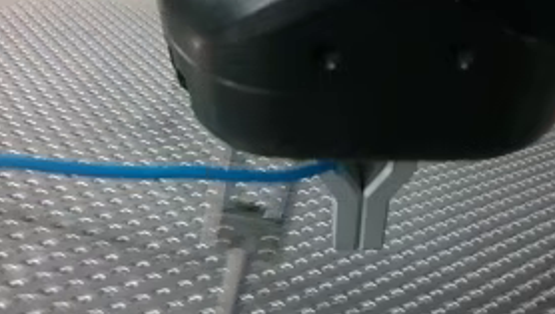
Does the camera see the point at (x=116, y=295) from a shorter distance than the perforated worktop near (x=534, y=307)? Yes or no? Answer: Yes.
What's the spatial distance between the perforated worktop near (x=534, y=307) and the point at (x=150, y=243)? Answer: About 279 mm.
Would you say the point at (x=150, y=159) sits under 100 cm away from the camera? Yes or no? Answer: Yes.
